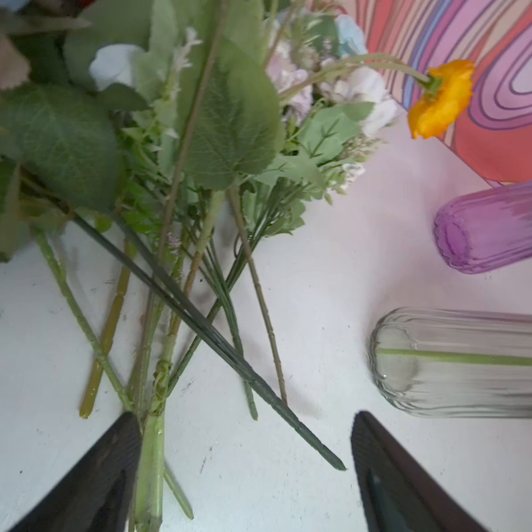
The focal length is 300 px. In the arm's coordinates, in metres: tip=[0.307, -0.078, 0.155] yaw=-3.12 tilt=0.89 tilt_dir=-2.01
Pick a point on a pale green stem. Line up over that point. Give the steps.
Pale green stem: at (151, 453)
Going straight down, the gripper lands at: (154, 396)
Offset right in the image ≈ 0.001 m
Offset up in the image ≈ -0.032 m
Image right, in the arm's axes = (cos(yaw), sin(yaw)) = (cos(-3.12), sin(-3.12)) = (-1.000, -0.022)
Image up, in the arm's axes = (-sin(yaw), cos(yaw)) = (0.022, -1.000)
Move = offset right × image right + offset up × image up = 0.001 × (-1.000, -0.022) + (-0.032) × (0.022, -1.000) = (-0.002, 0.032) m
New position = tip + move = (0.307, -0.078) + (-0.002, 0.032) = (0.305, -0.046) m
Length of the move = √((-0.002)² + 0.032²) = 0.032 m
Already lined up (within 0.02 m)? 0.032 ≥ 0.02, so no
